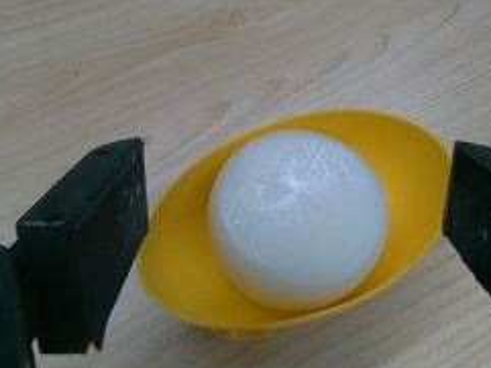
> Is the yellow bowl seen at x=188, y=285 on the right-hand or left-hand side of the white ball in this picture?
left
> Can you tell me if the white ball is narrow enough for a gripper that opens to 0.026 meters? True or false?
false
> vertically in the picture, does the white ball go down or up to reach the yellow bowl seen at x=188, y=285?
down
